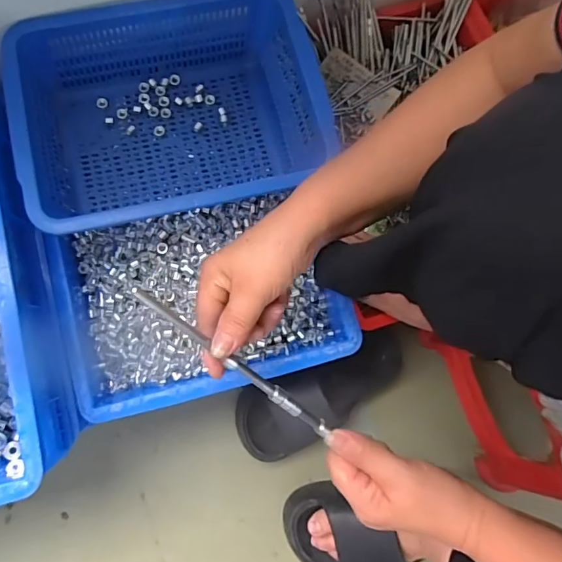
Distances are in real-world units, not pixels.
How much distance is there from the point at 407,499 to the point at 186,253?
0.991 feet

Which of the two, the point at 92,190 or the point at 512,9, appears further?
the point at 512,9

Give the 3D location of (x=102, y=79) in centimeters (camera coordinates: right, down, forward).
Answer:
(-21.3, -24.1, 50.8)

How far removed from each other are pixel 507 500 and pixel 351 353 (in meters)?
0.37

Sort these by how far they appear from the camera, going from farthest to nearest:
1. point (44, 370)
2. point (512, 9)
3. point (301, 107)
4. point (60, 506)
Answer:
1. point (512, 9)
2. point (60, 506)
3. point (301, 107)
4. point (44, 370)

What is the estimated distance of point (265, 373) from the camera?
0.50 meters

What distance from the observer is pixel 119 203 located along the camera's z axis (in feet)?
1.64

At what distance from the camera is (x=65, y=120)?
490 millimetres

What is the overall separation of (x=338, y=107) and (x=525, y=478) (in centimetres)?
53.1

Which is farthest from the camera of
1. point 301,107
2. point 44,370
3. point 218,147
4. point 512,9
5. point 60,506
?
point 512,9

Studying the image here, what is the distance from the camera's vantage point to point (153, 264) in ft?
1.65

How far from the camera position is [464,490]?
379mm

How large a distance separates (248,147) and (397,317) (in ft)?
0.87

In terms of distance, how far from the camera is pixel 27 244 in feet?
1.48

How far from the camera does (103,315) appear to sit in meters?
0.51

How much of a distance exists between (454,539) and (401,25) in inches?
23.45

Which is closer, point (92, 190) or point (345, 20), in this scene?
point (92, 190)

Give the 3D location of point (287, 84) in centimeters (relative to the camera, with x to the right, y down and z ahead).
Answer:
(0.5, -21.7, 49.8)

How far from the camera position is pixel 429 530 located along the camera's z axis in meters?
0.38

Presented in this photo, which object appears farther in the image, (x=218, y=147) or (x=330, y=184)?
(x=218, y=147)

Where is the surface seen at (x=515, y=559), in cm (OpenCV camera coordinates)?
(15.3, 18.6, 35.9)

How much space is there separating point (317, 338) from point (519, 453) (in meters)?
0.30

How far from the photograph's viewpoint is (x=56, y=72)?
47.9cm
